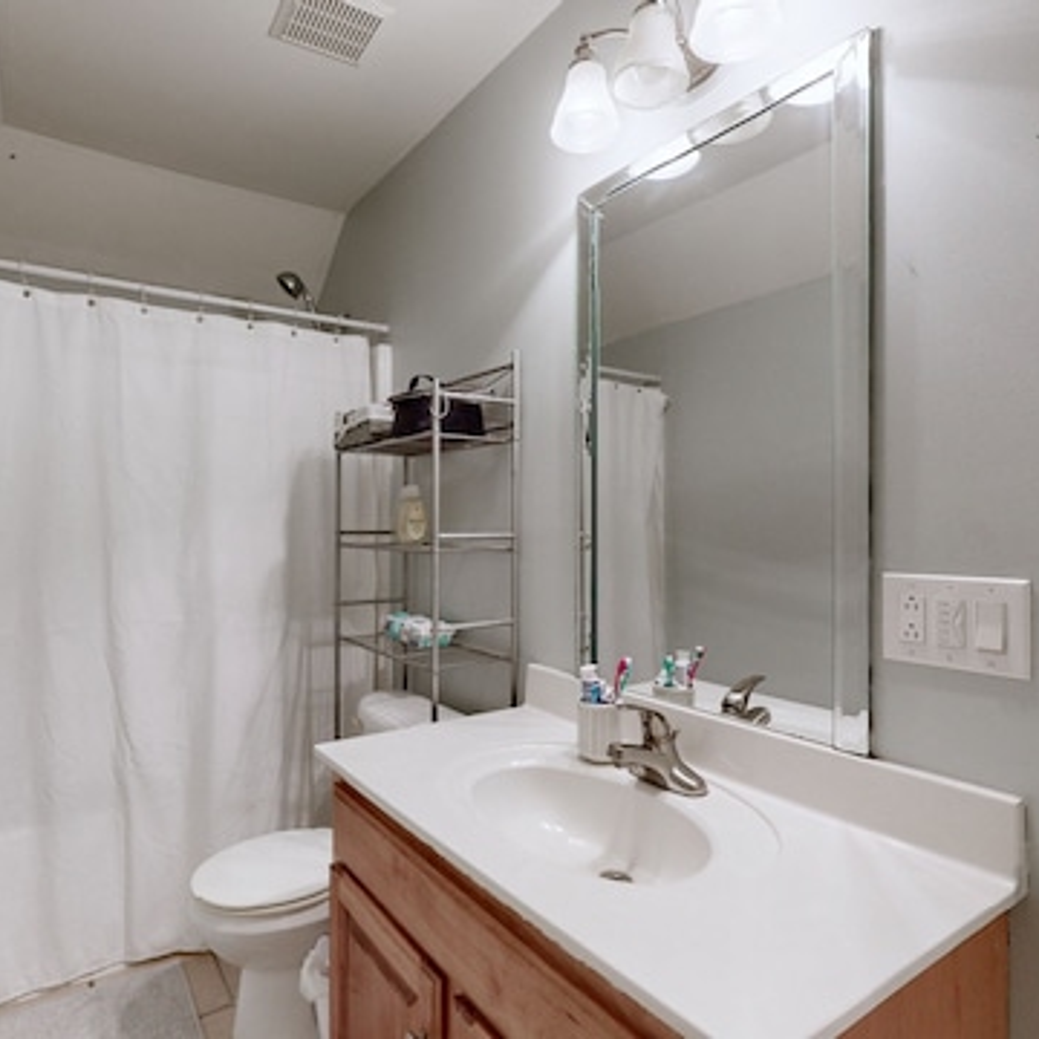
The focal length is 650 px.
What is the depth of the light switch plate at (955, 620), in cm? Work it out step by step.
Edges: (881, 622), (1032, 630)
Real size ≈ 19.2 cm
Size in pixels = sqrt((1032 - 881)^2 + (630 - 622)^2) = 151 px
Distance = focal length * real size / size in pixels = 650 * 19.2 / 151 = 82.6 cm
